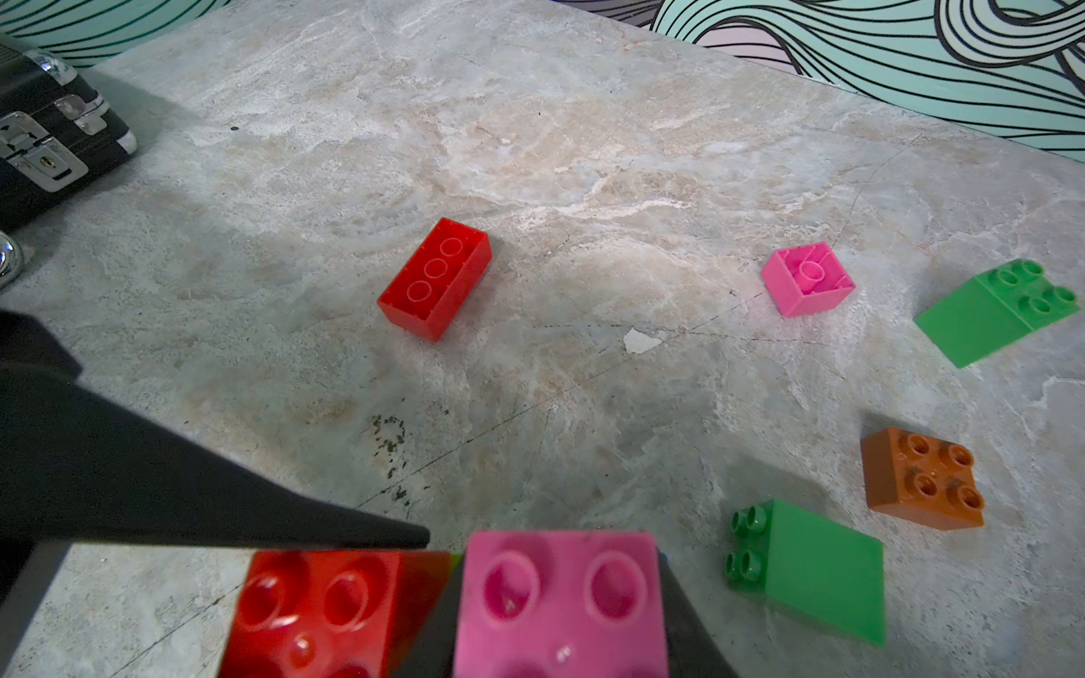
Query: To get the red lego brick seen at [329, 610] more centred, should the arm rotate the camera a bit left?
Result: yes
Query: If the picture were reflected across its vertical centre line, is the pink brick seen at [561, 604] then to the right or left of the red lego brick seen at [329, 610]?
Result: left
